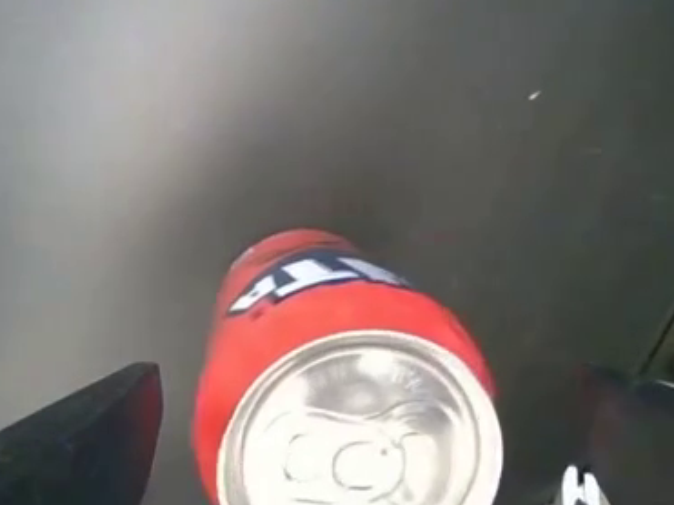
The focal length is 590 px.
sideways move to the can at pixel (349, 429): 0.3 cm left.
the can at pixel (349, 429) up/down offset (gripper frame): 0.3 cm down.
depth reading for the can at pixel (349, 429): 10.2 cm.
